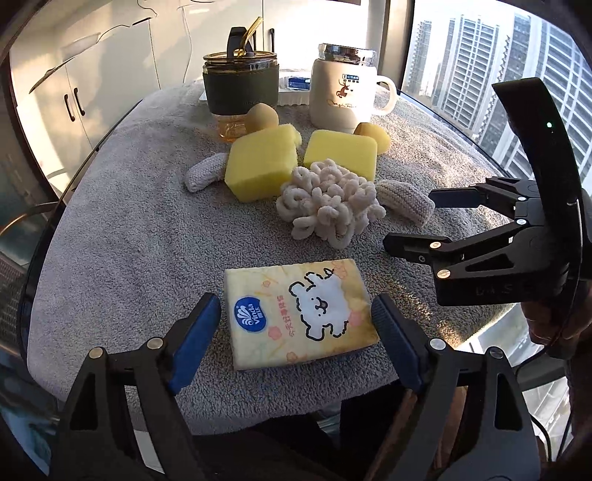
(1) What is the depth value of the yellow tissue pack located at column 296, row 314, in m? Digits only.
Solution: 0.106
(2) How far from the camera would you say the grey towel located at column 130, row 240 is, in m? Digits only.
Solution: 0.160
(3) How far into the scene is the spot at pixel column 451, row 196, counting from the camera, in m? Digits only.
Solution: 0.171
